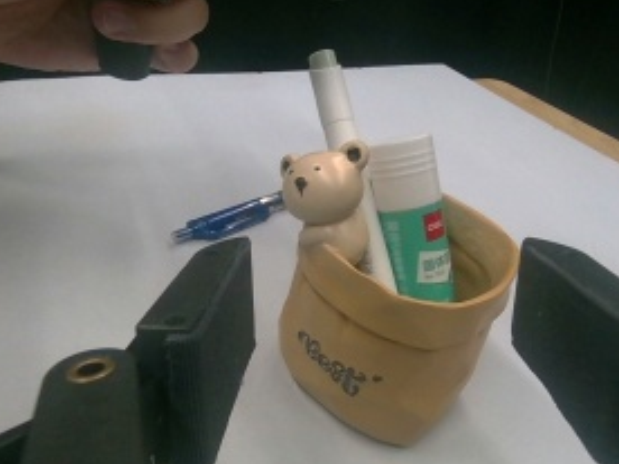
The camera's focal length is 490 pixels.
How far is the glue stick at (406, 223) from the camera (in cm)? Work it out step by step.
Actual span ≈ 2.3 cm
Opposite edges: (380, 228), (442, 217)
Span in pixels = √((442 - 380)² + (228 - 217)²) = 63 px
Distance from the camera = focal length × actual span / span in pixels = 490 × 2.3 / 63 = 17.9 cm
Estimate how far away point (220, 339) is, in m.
0.078
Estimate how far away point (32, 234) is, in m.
0.270
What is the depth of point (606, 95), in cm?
139.7
